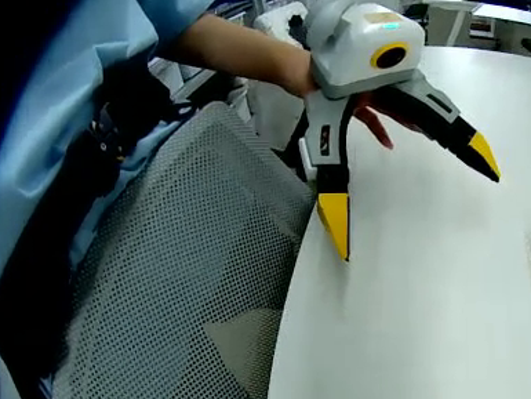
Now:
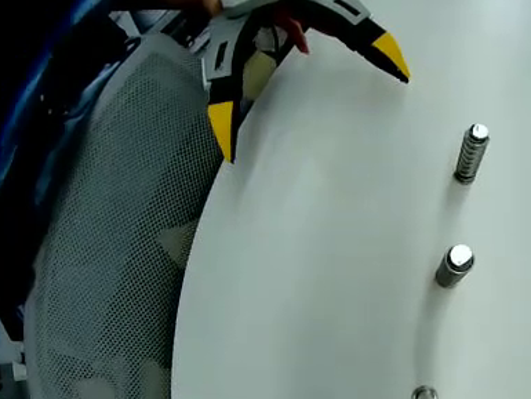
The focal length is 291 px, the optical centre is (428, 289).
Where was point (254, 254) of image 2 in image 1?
[368, 345]
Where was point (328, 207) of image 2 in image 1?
[439, 296]
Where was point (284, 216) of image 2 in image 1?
[394, 306]
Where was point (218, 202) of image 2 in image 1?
[309, 294]
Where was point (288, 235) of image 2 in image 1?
[404, 324]
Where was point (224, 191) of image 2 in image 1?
[313, 283]
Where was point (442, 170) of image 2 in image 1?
[524, 254]
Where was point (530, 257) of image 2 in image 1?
out of view
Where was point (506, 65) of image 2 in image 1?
out of view
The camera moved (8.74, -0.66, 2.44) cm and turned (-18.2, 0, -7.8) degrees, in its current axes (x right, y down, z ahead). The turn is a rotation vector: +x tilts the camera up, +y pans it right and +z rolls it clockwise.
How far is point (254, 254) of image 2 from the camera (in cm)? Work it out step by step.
In image 1: (368, 345)
Lens distortion: too large to triangulate
Depth by eye: about 19.5 cm
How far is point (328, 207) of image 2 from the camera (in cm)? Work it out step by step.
In image 1: (439, 296)
Lens distortion: too large to triangulate
Depth by eye: about 20.3 cm
